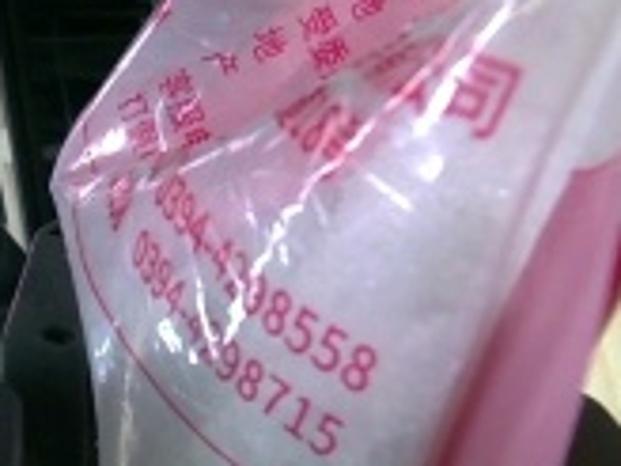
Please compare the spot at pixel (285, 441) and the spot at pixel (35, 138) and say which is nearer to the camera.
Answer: spot at pixel (285, 441)
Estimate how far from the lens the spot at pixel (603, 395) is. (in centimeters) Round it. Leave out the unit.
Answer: 33
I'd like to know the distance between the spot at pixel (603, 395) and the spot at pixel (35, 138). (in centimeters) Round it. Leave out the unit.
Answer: 127
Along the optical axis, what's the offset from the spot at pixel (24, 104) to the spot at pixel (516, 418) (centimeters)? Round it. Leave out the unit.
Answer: -135
